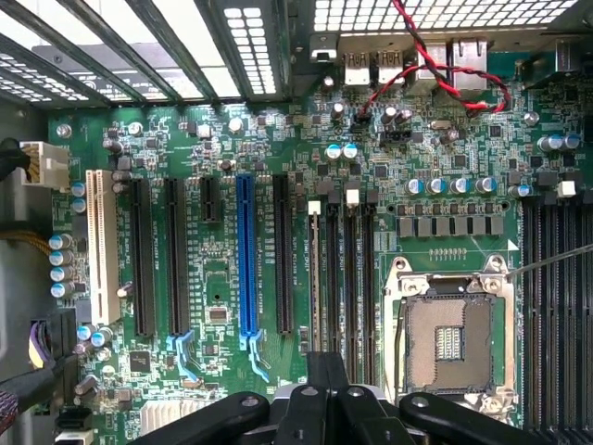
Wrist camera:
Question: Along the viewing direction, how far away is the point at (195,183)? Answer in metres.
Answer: 0.212 metres.

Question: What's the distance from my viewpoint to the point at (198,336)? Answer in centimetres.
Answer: 21.5 centimetres.

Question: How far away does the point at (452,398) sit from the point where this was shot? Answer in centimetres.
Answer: 21.3 centimetres.

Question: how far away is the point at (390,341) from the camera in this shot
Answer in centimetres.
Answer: 21.2 centimetres.

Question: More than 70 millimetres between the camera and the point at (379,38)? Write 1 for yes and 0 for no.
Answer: 1

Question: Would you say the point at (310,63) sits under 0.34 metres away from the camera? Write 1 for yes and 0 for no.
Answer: 1

